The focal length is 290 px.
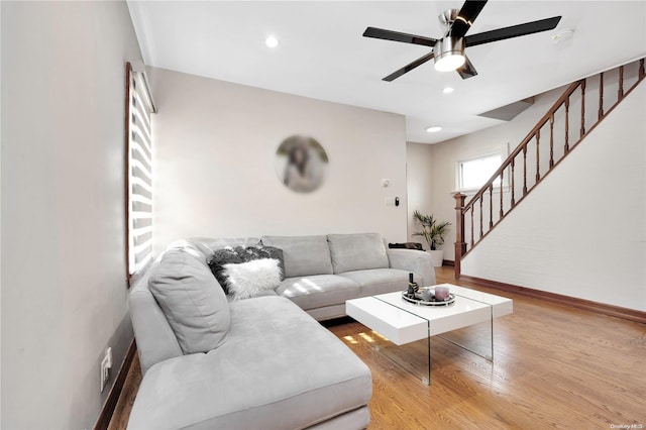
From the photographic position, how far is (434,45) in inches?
82.6

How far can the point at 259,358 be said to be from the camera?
1245mm

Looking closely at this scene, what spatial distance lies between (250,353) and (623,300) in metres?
3.73

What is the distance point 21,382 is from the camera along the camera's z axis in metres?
0.76

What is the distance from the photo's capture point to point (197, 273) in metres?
1.46

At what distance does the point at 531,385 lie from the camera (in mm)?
1747

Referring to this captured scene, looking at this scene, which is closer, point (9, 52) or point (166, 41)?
point (9, 52)

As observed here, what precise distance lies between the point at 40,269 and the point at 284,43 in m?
2.36

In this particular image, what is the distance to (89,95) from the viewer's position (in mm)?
1307

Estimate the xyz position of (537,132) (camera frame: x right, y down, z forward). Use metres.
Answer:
(2.81, -1.08, 3.75)

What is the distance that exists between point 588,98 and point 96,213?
17.7 ft

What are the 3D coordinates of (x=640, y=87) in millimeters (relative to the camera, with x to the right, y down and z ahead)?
(3104, -1249, 2805)

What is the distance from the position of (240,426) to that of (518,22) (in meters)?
3.15

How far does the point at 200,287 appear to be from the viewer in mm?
1373

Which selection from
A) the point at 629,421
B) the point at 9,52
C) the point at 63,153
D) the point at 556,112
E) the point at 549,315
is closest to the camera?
the point at 9,52

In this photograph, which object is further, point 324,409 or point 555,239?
point 555,239

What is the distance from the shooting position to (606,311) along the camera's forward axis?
2.97 meters

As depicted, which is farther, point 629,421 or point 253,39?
point 253,39

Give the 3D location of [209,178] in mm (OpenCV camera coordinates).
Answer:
(-1213, -394, 3064)

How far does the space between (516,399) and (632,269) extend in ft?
7.88

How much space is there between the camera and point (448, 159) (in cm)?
585

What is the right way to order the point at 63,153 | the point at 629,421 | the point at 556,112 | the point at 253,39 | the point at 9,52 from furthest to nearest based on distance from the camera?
the point at 556,112 → the point at 253,39 → the point at 629,421 → the point at 63,153 → the point at 9,52

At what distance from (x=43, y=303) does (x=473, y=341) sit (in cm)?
266
